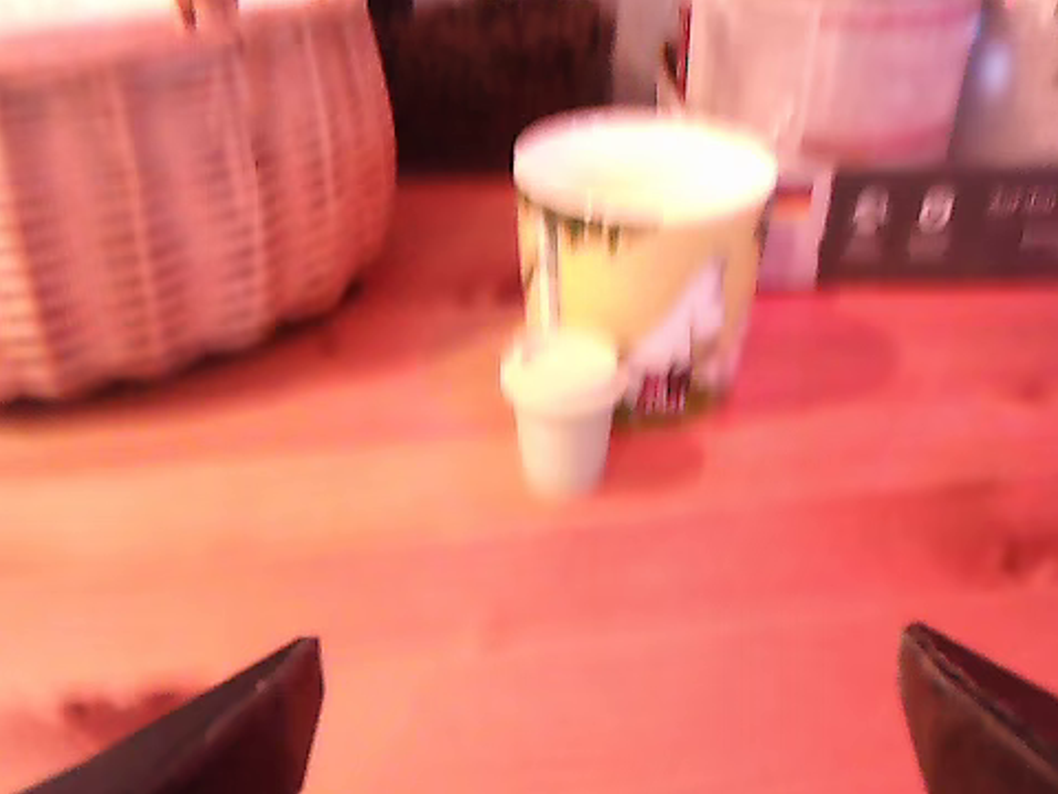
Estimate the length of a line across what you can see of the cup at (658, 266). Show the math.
True size ~ 7.3 cm
Edge pixels: (520, 239), (754, 285)
Size in pixels = sqrt((754 - 520)**2 + (285 - 239)**2) = 238 px
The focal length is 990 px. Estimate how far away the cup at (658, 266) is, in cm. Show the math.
Distance from the camera = focal length * true size / size in pixels = 990 * 7.3 / 238 = 30.4 cm
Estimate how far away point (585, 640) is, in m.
0.250
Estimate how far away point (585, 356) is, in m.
0.289
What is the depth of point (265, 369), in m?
0.357
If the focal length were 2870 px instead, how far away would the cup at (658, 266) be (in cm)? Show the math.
Distance from the camera = focal length * true size / size in pixels = 2870 * 7.3 / 238 = 88.0 cm
